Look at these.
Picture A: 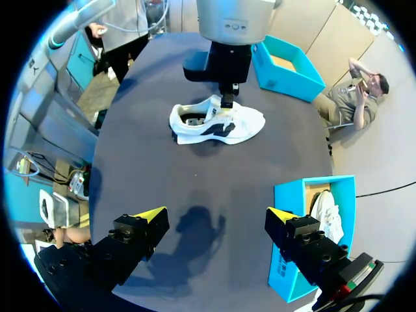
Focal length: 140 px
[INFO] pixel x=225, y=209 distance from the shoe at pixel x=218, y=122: 23.9 cm
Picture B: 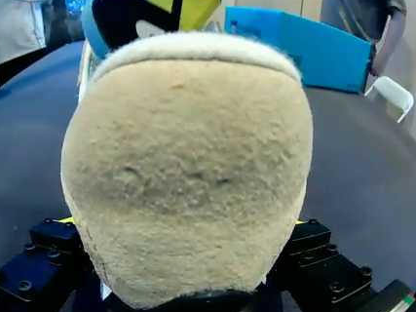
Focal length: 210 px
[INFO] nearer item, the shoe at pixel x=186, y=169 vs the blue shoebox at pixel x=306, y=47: the shoe
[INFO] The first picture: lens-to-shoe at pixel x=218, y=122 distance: 34.3 cm
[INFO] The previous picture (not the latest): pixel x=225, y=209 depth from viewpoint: 37.1 cm
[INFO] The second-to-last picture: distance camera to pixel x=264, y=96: 50.0 cm
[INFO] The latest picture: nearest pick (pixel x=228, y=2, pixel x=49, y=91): pixel x=49, y=91
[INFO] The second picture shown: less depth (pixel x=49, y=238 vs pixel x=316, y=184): pixel x=49, y=238
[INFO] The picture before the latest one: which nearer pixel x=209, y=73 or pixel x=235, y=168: pixel x=209, y=73
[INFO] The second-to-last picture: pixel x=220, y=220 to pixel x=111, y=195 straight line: 35.4 cm
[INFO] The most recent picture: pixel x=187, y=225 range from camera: 5.0 cm
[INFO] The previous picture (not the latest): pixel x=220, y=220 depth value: 36.1 cm
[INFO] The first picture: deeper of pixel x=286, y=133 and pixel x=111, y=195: pixel x=286, y=133
